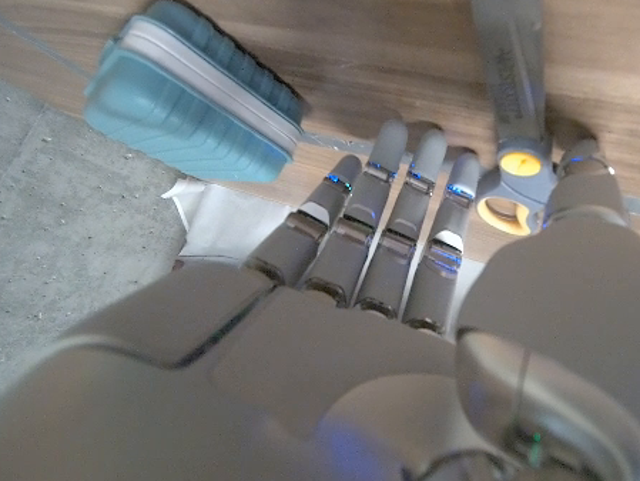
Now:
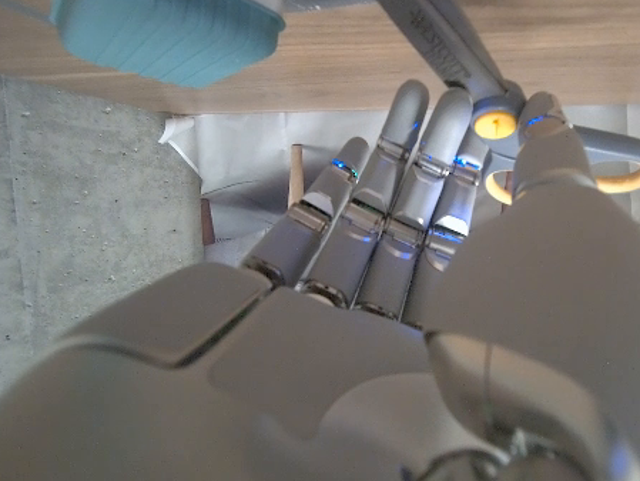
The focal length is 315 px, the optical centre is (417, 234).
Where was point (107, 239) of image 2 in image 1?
[58, 272]
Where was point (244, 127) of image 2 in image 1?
[248, 207]
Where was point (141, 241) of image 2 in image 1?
[94, 284]
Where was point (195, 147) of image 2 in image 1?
[195, 210]
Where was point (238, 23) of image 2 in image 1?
[244, 151]
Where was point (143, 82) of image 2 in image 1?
hidden
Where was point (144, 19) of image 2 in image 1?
[154, 125]
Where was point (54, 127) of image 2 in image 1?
[68, 157]
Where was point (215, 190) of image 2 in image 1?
[195, 256]
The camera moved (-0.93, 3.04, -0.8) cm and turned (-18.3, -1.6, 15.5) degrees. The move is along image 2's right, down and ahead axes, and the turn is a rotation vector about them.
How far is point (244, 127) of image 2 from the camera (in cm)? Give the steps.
Match in image 1: (248, 207)
Lens distortion: small, but non-square pixels can throw off triangulation
Depth by eye ≈ 52.9 cm
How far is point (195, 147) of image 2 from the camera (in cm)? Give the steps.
Match in image 1: (195, 210)
Lens distortion: small, but non-square pixels can throw off triangulation
Depth by eye ≈ 57.0 cm
